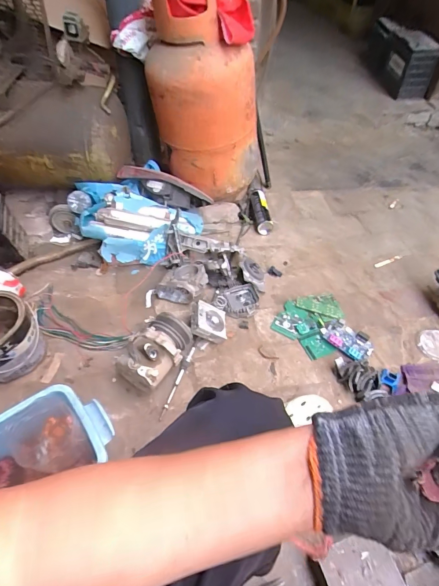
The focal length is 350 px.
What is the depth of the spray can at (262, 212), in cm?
117.9
